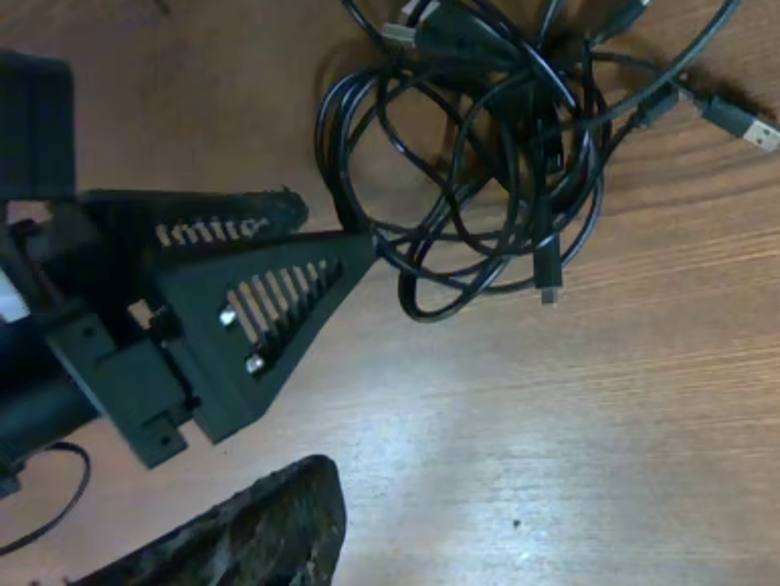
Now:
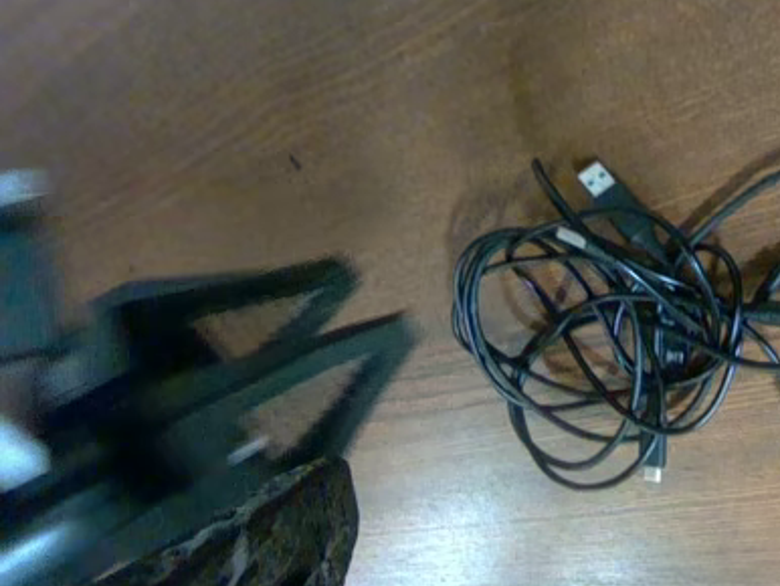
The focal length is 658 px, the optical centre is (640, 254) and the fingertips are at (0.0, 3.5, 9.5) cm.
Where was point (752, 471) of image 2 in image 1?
[663, 342]
